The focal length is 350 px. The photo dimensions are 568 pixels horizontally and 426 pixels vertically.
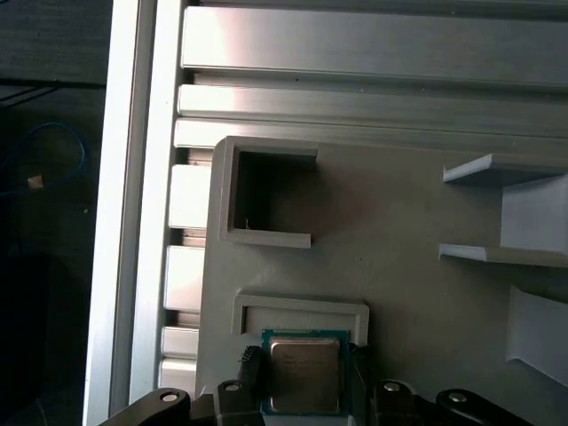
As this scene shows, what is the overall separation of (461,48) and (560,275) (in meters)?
0.12

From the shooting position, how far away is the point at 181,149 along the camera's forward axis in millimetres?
177

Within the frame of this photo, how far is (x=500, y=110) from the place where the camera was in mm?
169

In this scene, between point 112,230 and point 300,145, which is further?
point 112,230

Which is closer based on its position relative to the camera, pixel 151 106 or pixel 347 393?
pixel 347 393

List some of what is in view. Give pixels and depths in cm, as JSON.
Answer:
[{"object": "cpu", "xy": [303, 375], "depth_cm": 14.8}]

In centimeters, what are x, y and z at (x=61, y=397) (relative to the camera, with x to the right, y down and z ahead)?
(-66.3, 53.8, 104.3)

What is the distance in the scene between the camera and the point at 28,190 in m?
1.06

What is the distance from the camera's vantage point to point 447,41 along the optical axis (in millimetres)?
170

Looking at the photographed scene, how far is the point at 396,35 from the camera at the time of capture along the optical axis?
0.560 ft

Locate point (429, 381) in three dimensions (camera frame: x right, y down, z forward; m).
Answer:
(0.068, 0.075, 0.160)

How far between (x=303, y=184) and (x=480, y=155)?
3.34 inches

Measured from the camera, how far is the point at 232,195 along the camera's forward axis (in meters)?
0.13

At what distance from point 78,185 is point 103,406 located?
3.427ft

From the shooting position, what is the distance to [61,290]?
1045 millimetres

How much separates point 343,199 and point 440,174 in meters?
0.05

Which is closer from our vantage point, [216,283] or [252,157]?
[252,157]

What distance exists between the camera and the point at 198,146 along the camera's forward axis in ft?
0.57
